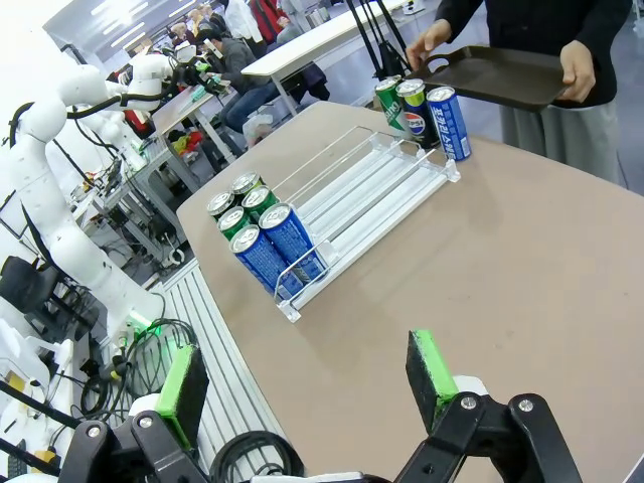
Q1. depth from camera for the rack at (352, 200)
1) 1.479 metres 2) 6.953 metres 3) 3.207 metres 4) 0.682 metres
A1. 4)

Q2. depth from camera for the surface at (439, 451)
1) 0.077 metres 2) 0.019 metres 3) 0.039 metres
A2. 1)

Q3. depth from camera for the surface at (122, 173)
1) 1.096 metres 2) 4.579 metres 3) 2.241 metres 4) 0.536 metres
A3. 3)

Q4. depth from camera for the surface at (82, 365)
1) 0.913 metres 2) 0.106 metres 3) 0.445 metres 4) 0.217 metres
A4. 1)

